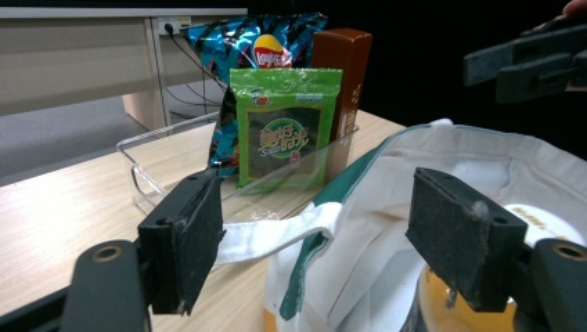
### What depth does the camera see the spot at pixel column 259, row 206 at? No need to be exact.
about 0.37 m

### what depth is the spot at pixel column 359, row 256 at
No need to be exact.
about 0.30 m

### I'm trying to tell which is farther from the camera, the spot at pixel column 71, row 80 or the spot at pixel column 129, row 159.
the spot at pixel column 71, row 80

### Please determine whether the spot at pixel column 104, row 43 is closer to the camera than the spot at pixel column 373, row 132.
no

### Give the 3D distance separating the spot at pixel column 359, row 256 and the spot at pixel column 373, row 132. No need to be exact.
about 0.33 m

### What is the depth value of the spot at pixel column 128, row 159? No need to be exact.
about 0.30 m

